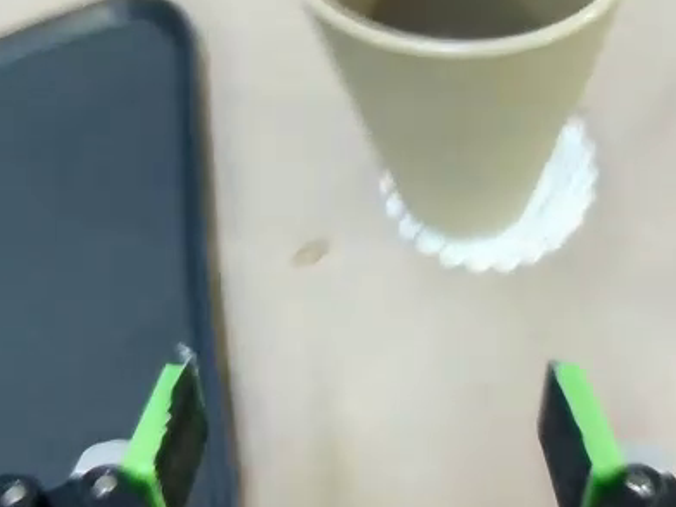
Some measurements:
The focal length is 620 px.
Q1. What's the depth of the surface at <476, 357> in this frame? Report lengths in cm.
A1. About 25.4 centimetres.

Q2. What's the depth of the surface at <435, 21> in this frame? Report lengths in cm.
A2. About 21.8 centimetres.

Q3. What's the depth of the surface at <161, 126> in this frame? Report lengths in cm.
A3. About 31.5 centimetres.

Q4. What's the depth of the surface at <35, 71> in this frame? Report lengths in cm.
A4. About 34.6 centimetres.

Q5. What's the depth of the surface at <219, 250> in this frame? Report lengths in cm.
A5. About 29.0 centimetres.

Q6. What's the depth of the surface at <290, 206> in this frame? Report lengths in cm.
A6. About 29.0 centimetres.

